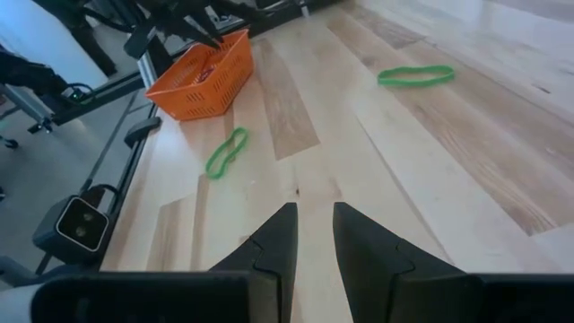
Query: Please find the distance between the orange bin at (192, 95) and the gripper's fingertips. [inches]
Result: Approximately 12.2 inches.
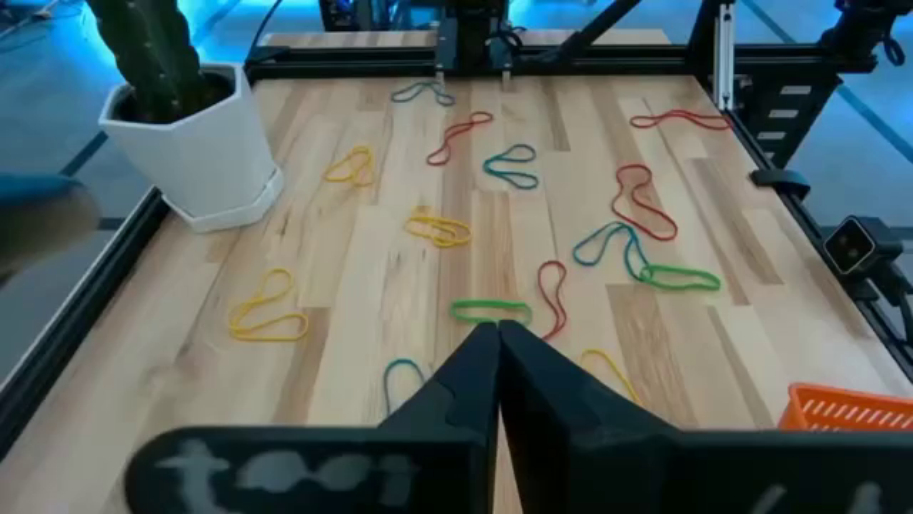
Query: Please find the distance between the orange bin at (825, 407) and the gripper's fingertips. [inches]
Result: Approximately 13.1 inches.
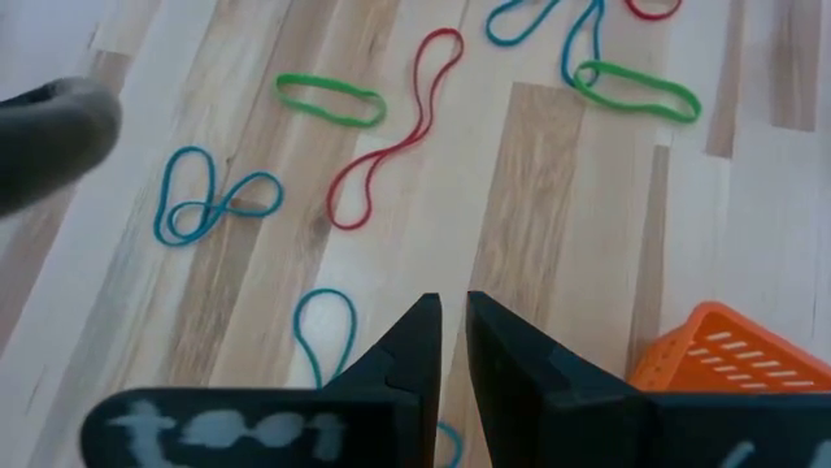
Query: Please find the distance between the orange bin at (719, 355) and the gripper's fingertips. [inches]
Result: Approximately 6.4 inches.
